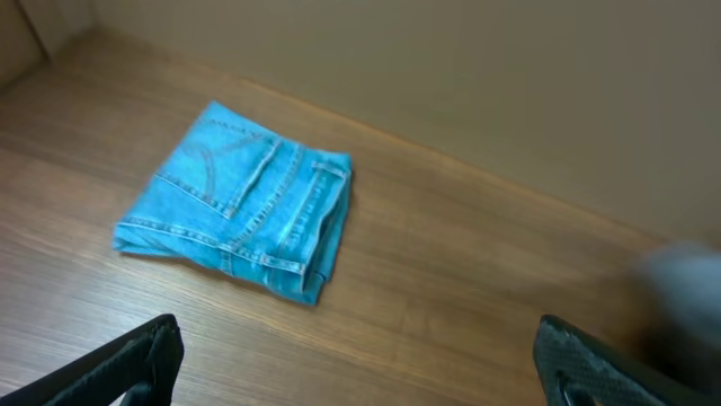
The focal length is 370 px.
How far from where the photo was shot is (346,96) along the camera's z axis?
597mm

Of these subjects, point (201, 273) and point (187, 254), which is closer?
point (187, 254)

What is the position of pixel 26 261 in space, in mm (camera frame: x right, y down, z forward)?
(-373, 63, 402)

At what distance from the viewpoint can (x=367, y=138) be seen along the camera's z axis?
0.625m

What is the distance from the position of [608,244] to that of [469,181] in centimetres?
26.7

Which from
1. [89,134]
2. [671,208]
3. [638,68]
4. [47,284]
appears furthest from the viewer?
[671,208]

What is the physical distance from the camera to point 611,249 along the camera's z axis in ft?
2.039

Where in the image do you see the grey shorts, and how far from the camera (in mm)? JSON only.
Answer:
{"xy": [676, 305], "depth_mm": 592}

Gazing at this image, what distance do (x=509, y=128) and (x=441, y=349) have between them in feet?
1.121

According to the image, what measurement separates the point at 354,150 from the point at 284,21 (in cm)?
21.4

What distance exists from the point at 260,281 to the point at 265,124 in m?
0.279

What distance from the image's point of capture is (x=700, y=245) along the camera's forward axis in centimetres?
65.5

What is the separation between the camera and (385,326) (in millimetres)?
461

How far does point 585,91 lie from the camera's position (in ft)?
1.582

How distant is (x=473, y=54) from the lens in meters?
0.483

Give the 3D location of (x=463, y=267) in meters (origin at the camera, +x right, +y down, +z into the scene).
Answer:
(0.149, 0.093, 0.534)

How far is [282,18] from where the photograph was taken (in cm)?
51.4

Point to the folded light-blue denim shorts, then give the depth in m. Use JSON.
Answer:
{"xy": [243, 203], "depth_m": 0.451}

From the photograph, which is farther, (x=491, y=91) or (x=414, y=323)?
(x=491, y=91)
